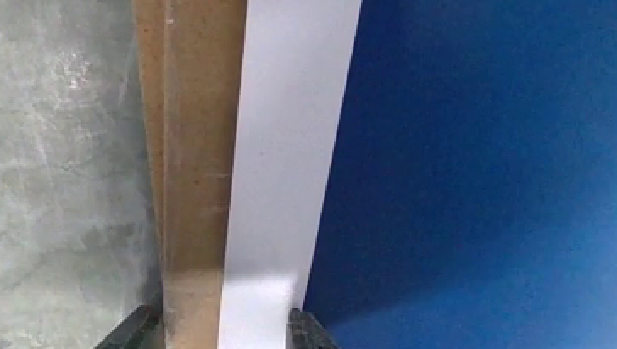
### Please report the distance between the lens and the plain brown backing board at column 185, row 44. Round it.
approx. 11 centimeters

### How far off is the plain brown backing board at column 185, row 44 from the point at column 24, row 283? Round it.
approx. 6 centimeters

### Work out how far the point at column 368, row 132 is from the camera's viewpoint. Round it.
approx. 13 centimeters

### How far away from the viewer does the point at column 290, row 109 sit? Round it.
approx. 12 centimeters

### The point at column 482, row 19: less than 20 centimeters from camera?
yep

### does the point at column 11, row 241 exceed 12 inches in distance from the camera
nope

